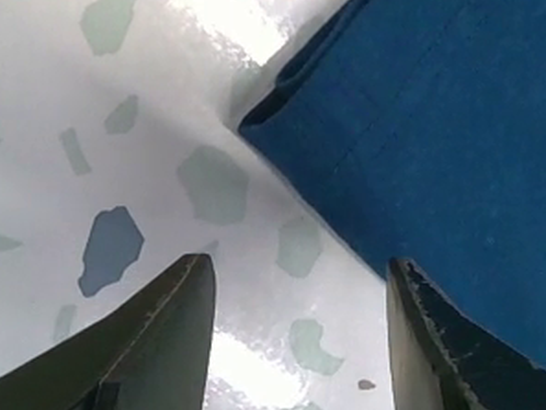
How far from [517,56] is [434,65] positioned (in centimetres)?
2.4

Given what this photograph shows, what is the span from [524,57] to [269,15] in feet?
0.221

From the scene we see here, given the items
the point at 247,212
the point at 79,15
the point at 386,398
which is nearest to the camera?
the point at 79,15

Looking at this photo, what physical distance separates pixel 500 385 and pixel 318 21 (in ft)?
0.342

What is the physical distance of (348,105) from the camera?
0.168 metres

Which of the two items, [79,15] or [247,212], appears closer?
[79,15]

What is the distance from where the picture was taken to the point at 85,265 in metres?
0.167

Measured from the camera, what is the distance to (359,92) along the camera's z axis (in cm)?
16.8

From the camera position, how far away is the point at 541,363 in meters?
0.205

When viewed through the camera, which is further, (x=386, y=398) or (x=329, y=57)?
(x=386, y=398)

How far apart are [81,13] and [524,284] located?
13.4cm

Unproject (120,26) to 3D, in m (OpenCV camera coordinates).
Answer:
(-0.032, -0.038, 0.154)

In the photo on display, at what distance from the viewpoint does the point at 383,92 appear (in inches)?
6.68

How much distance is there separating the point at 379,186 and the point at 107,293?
6.9 cm

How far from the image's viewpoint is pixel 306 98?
165 mm

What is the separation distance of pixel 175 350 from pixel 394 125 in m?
0.085

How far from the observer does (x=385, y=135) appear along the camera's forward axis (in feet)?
0.567

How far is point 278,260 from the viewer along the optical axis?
0.583ft

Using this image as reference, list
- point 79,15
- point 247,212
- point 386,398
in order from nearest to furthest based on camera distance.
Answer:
point 79,15
point 247,212
point 386,398

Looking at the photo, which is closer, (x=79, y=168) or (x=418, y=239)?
(x=79, y=168)

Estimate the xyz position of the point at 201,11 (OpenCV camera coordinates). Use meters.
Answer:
(-0.016, -0.043, 0.157)

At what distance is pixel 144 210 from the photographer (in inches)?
6.55

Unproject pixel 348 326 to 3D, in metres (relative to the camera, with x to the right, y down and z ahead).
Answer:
(0.020, 0.031, 0.188)
